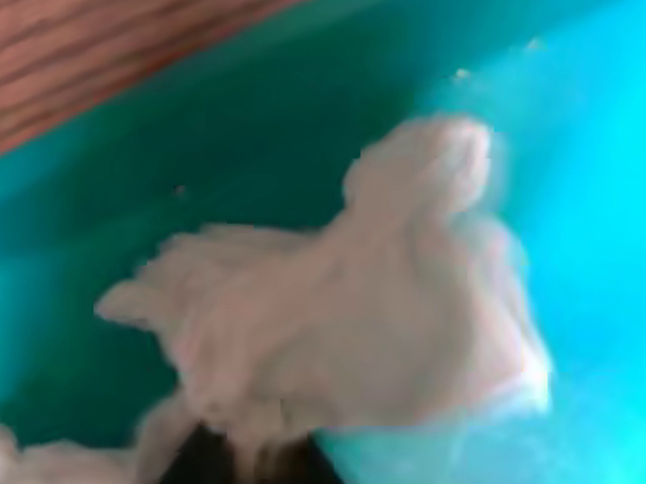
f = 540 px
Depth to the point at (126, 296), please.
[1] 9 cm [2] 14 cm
[1]
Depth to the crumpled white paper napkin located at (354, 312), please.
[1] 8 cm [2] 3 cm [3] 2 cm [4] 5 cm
[1]
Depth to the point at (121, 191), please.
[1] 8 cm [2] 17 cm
[1]
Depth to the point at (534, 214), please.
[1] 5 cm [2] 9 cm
[2]
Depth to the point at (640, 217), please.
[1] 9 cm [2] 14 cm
[1]
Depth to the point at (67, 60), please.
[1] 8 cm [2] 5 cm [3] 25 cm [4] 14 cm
[1]
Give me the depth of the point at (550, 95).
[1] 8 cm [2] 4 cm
[1]
